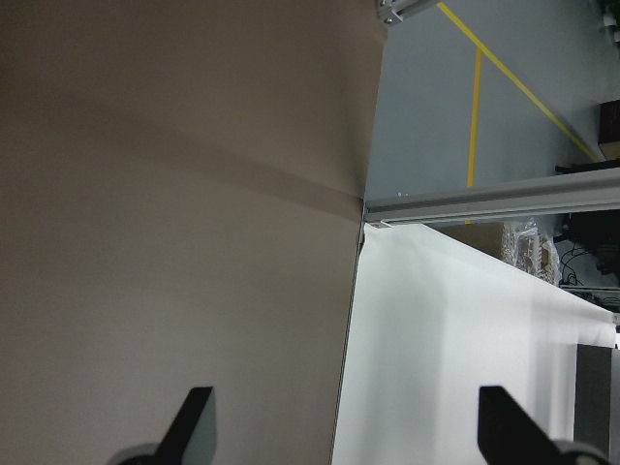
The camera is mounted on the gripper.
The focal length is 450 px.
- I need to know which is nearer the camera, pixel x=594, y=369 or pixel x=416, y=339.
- Pixel x=416, y=339 is the nearer one.
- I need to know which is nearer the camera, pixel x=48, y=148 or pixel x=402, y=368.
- Pixel x=48, y=148 is the nearer one.
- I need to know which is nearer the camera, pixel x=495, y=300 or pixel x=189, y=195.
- Pixel x=189, y=195 is the nearer one.
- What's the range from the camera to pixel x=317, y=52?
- Roughly 0.603 m.
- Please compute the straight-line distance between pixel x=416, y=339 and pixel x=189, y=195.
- Around 0.445 m.
